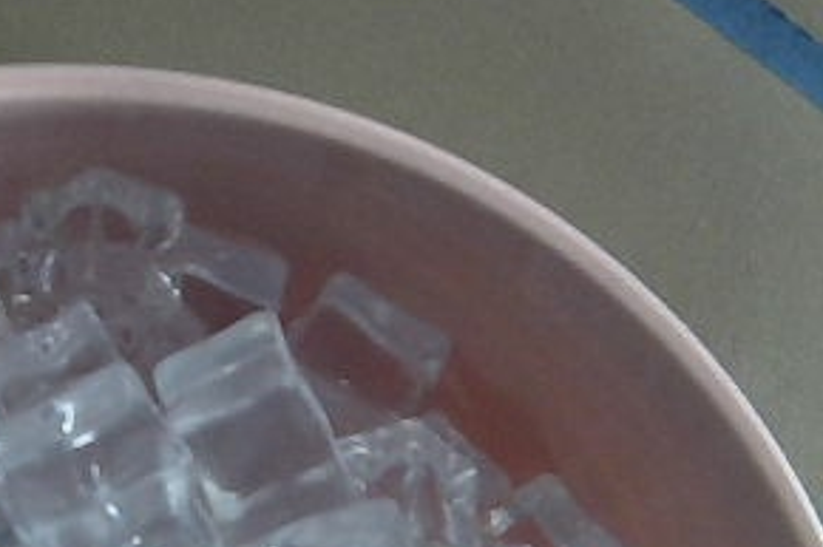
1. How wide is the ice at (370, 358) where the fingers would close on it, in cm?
approximately 2.4 centimeters
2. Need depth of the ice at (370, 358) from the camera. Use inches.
approximately 8.1 inches
